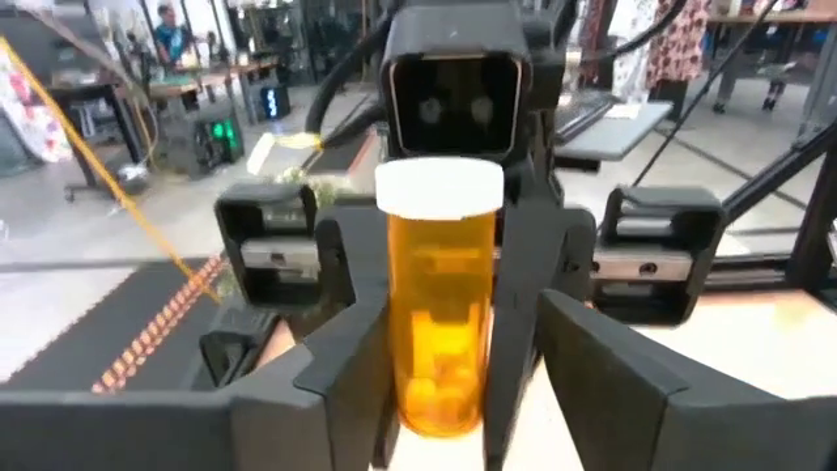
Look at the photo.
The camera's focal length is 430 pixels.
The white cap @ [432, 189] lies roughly 4.2 centimeters from the fingertips.
